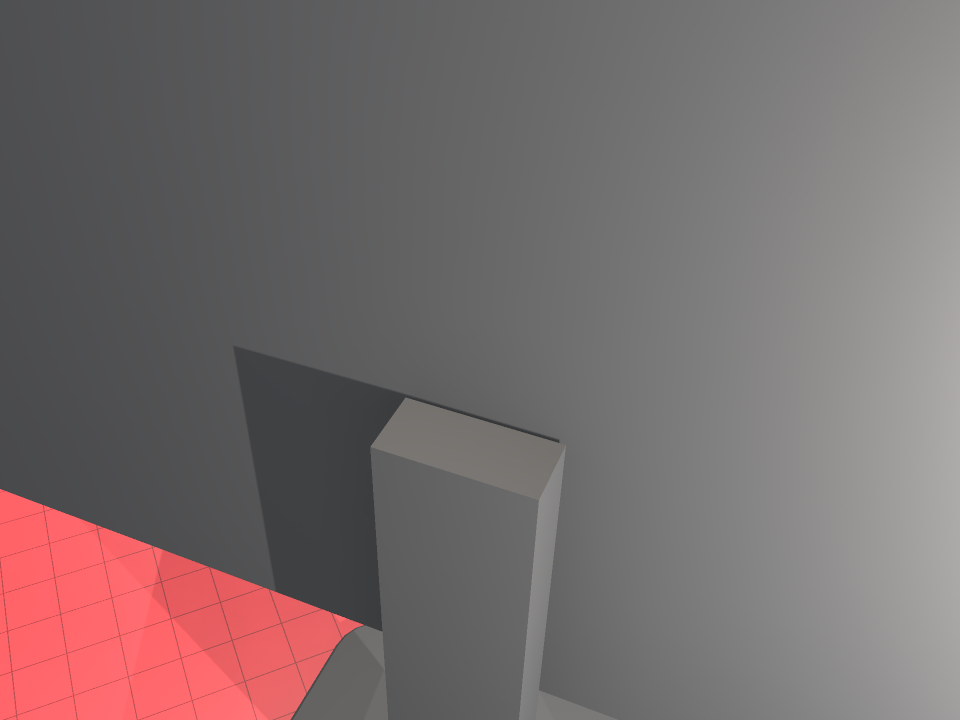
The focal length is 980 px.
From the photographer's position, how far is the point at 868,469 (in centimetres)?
26.7

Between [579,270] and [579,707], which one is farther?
[579,707]

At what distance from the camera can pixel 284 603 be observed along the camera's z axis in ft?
1.944

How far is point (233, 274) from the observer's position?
0.318 meters

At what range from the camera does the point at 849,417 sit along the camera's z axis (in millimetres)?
259

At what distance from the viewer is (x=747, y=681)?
1.114 ft

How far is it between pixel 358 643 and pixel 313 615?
0.041 metres

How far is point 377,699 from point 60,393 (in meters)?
0.246

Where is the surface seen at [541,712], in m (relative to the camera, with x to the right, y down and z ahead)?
(0.033, 0.191, 0.530)

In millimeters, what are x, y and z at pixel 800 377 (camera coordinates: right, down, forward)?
(84, 5, 258)

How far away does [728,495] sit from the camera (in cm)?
29.2

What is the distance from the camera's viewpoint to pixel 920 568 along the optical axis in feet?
0.920

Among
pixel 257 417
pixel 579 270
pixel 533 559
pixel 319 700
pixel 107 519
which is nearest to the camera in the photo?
pixel 579 270

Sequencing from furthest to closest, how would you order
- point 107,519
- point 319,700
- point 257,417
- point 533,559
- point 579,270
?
point 319,700 > point 107,519 > point 257,417 > point 533,559 > point 579,270

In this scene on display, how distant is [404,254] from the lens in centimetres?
28.5

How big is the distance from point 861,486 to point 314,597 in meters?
0.238

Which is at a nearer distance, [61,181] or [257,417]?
[61,181]

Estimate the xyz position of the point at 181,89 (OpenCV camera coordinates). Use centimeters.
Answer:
(-8.6, -7.8, 28.1)

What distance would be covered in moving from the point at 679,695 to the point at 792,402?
0.147 m

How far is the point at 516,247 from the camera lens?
0.268m

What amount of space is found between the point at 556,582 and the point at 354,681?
238 mm

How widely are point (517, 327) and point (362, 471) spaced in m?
0.100
